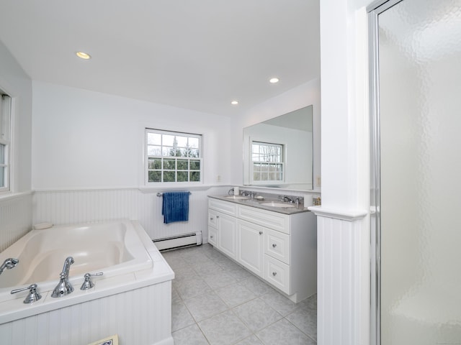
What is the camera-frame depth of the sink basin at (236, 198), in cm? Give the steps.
Opposite edges: (225, 197), (248, 198)
Real size across the view ≈ 37.1 cm
Size in the image = √((248 − 225)² + (198 − 197)²) = 23 px
Focal length ≈ 200 px
Distance = focal length × real size ÷ size in the image = 200 × 37.1 ÷ 23 = 322.6 cm
